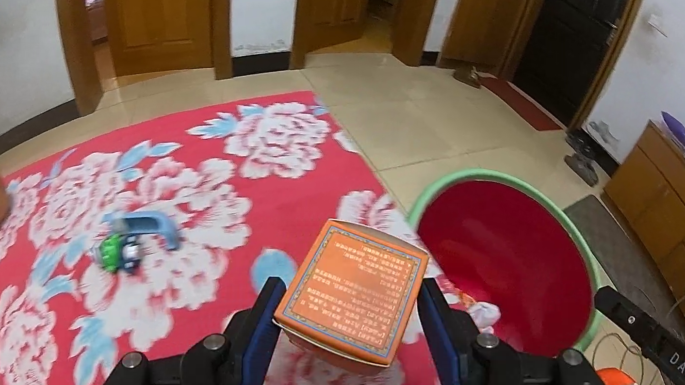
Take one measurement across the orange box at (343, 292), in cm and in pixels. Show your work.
Physical span: about 4.3 cm
Opposite edges: (296, 274), (408, 318)
Apparent span = sqrt((408 - 296)^2 + (318 - 274)^2) = 120 px
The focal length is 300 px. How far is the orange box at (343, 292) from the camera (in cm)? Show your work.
Distance = focal length * physical span / apparent span = 300 * 4.3 / 120 = 10.8 cm
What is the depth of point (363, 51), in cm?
206.0
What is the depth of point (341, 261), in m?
0.11
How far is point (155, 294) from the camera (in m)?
0.17
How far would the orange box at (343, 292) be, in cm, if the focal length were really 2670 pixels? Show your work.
Distance = focal length * physical span / apparent span = 2670 * 4.3 / 120 = 95.7 cm
